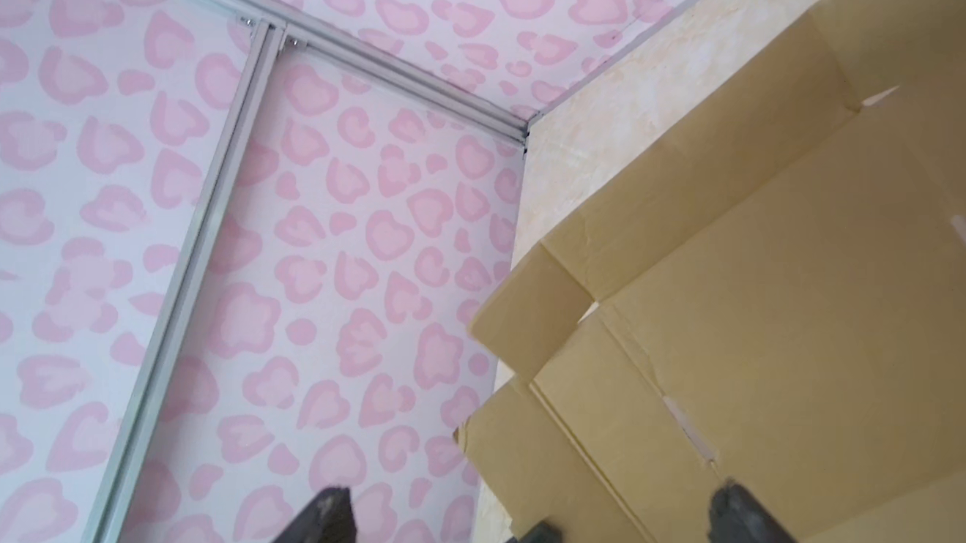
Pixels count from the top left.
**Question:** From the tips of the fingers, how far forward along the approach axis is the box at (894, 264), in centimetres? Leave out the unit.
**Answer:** 11.9

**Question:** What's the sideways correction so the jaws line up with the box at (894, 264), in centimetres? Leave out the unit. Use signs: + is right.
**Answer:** +15.4

